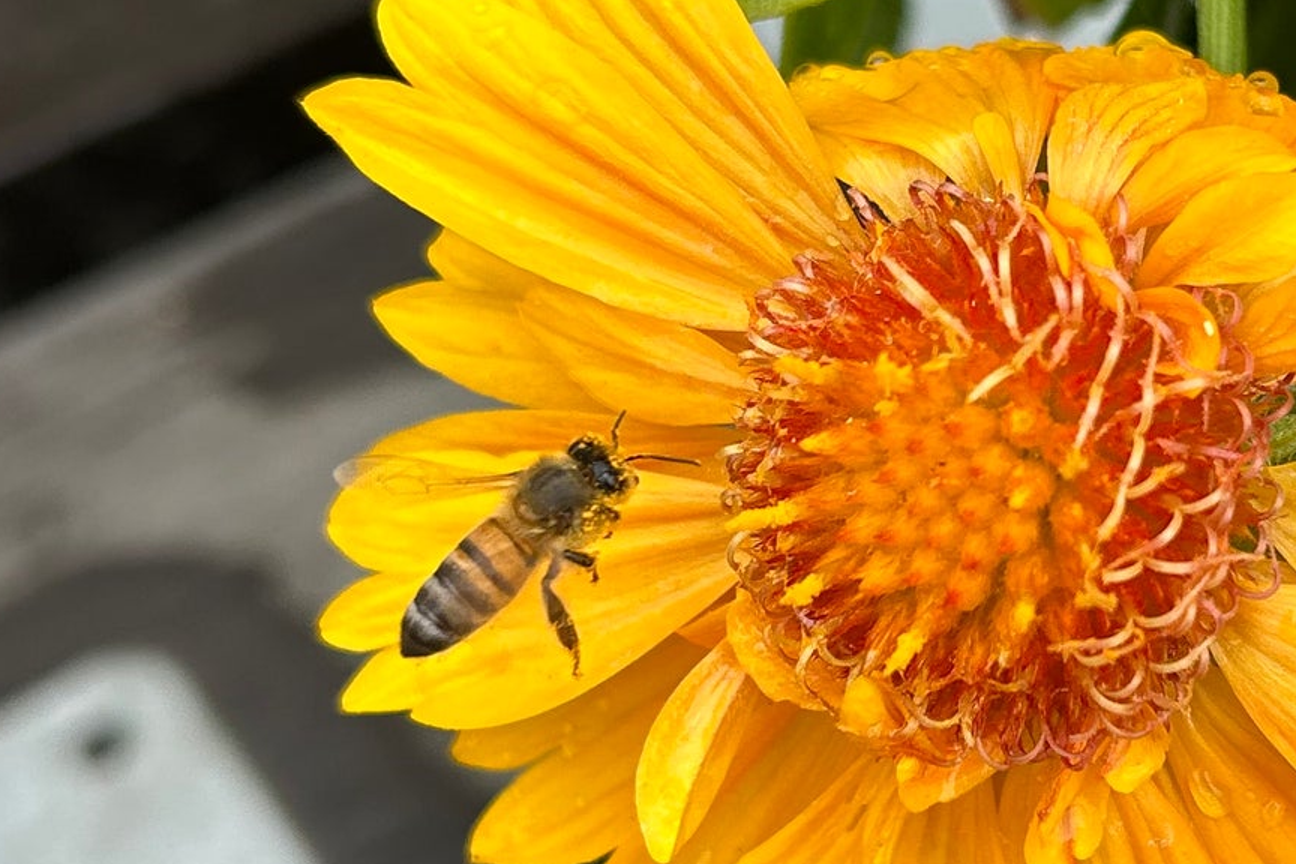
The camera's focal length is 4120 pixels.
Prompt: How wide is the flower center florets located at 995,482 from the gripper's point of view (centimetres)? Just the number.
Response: 2.5

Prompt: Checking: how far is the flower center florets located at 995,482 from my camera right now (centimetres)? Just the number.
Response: 18.5

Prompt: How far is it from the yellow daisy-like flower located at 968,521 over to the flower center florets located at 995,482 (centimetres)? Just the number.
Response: 0.2

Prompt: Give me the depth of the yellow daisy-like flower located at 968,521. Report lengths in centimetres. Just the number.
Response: 18.5

